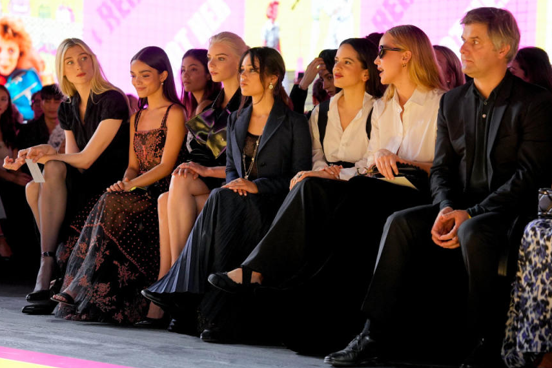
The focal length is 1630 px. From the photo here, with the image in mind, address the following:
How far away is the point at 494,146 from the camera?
6275 mm

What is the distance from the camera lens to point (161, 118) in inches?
352

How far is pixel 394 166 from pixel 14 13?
9.24 meters

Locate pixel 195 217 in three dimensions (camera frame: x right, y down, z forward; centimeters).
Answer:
(-40, 17, 810)

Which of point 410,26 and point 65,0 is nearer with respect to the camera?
point 410,26

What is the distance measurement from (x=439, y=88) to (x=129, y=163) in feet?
7.89

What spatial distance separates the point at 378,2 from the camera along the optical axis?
42.2ft

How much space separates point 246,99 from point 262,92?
403 millimetres

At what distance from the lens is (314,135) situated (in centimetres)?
791

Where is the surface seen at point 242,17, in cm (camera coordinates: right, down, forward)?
(-30, -148, 1450)

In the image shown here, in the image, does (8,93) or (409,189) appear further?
(8,93)

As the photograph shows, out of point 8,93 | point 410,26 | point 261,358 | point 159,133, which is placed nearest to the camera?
point 261,358

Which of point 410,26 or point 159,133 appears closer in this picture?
point 410,26

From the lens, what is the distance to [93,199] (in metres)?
9.14

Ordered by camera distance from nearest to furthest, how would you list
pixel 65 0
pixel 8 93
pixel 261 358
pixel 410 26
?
pixel 261 358 → pixel 410 26 → pixel 8 93 → pixel 65 0

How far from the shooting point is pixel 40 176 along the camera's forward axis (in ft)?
28.9

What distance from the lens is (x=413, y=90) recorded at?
24.0 ft

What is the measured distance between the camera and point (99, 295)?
321 inches

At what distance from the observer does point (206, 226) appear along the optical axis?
7453 millimetres

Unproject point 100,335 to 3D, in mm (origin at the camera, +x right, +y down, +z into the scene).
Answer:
(-773, 666, 7180)

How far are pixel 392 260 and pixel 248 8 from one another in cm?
864

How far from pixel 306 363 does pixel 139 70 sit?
3372mm

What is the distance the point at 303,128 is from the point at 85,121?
2065 mm
